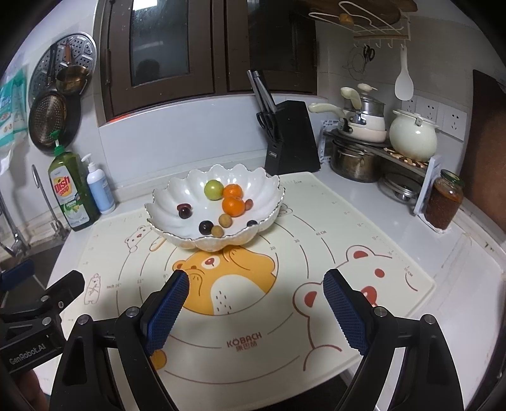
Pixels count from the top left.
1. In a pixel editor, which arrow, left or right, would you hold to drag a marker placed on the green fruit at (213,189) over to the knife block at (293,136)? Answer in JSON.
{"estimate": "right"}
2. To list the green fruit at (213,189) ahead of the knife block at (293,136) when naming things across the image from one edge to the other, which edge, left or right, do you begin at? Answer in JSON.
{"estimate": "left"}
